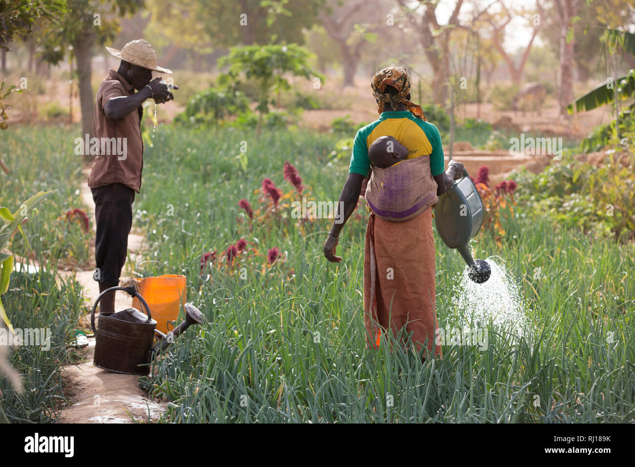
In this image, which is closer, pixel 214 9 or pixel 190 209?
pixel 190 209

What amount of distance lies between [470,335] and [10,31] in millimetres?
3117

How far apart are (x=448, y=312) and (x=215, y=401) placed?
1338 millimetres

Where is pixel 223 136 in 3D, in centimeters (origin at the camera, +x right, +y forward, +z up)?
(-181, 1175, 188)

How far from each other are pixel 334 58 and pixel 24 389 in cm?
3910

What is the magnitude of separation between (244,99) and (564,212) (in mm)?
8426

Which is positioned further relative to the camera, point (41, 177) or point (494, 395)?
point (41, 177)

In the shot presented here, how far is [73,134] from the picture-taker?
1248cm

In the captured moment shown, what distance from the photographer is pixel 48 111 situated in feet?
57.9

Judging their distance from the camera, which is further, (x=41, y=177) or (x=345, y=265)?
(x=41, y=177)

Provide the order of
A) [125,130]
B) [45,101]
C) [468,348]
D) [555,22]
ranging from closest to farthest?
[468,348] < [125,130] < [45,101] < [555,22]

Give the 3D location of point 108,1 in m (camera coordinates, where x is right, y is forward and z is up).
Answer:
(-3.10, 9.02, 3.44)

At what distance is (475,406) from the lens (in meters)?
2.54

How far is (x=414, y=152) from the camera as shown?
2.74 meters

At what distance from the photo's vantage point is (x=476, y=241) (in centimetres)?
430

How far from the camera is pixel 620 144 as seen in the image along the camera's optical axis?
6418 mm

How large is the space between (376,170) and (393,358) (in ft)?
2.80

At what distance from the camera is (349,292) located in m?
3.40

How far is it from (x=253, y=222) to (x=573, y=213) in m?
3.47

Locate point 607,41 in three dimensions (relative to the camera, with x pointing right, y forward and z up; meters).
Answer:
(3.30, 6.94, 2.19)

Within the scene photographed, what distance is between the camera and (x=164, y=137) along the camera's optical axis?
10.7 metres

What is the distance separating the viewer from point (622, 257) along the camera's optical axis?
445cm
